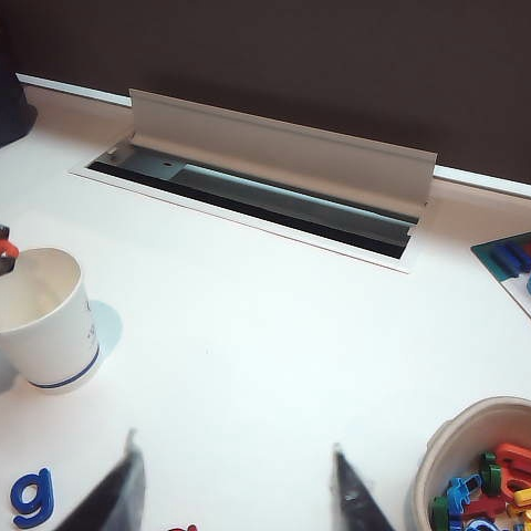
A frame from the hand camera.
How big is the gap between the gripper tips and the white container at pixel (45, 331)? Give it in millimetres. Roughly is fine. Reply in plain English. About 254 mm from the white container at pixel (45, 331).
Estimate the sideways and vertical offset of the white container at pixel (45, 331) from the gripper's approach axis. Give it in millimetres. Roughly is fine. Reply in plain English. In the gripper frame, pointing the fingers straight at the white container at pixel (45, 331) calls for a shift of 140 mm to the left and 116 mm down.
